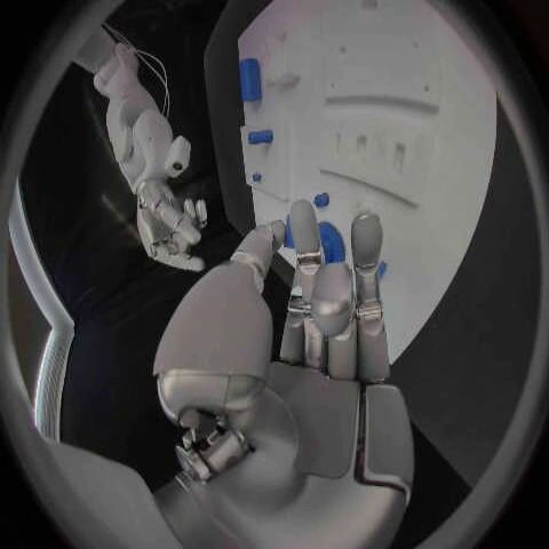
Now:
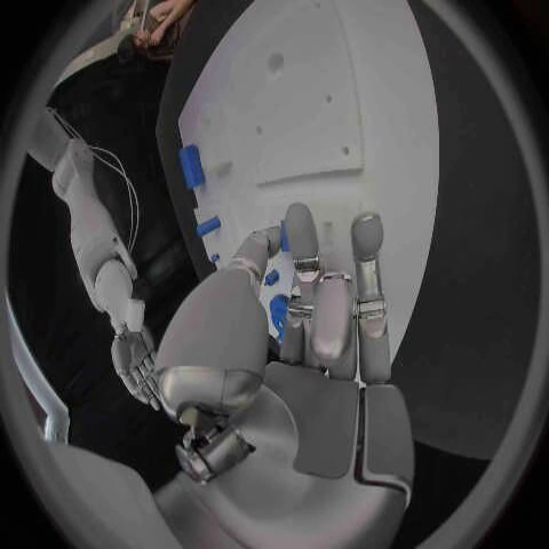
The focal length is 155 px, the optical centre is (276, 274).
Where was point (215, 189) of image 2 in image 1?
[273, 103]
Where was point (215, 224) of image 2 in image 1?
[267, 137]
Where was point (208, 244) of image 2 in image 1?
[251, 162]
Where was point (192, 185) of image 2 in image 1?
[246, 99]
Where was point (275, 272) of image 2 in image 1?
[325, 196]
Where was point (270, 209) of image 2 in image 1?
[337, 125]
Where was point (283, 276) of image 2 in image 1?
[333, 199]
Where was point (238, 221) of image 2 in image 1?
[294, 136]
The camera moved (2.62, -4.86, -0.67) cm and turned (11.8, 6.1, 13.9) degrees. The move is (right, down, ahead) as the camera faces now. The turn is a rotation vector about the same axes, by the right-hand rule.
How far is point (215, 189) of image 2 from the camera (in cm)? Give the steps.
In image 1: (273, 103)
Lens distortion: too large to triangulate
Depth ≈ 22.2 cm
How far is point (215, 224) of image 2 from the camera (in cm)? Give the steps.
In image 1: (267, 137)
Lens distortion: too large to triangulate
Depth ≈ 22.1 cm
